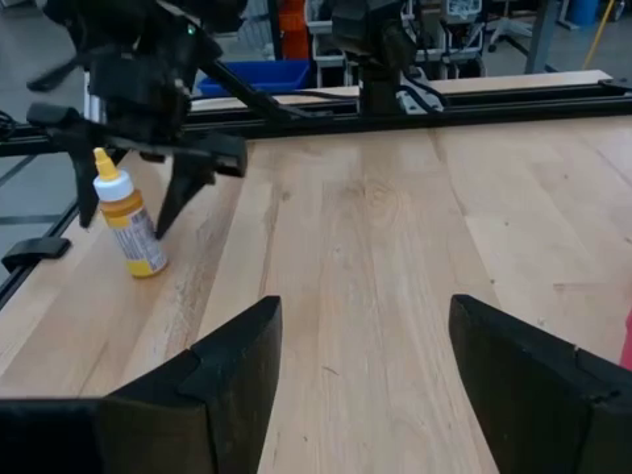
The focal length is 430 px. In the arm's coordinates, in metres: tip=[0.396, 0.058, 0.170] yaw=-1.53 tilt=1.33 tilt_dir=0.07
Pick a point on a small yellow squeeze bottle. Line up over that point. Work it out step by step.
Small yellow squeeze bottle: pixel (127, 227)
Where the gripper would land: below the image
Gap right in the image ≈ -0.184 m
Gap up in the image ≈ 0.215 m
Image right, in the arm's axes = (cos(yaw), sin(yaw)) = (cos(-1.53), sin(-1.53)) = (0.041, -0.999)
Image up, in the arm's axes = (-sin(yaw), cos(yaw)) = (0.999, 0.041)
Move = gap right × image right + gap up × image up = -0.184 × (0.041, -0.999) + 0.215 × (0.999, 0.041) = (0.207, 0.193) m
New position = tip + move = (0.396, 0.058) + (0.207, 0.193) = (0.603, 0.251) m
Distance to move = √(0.207² + 0.193²) = 0.283 m
Lined up before the move (within 0.02 m)? 0.283 ≥ 0.02, so no
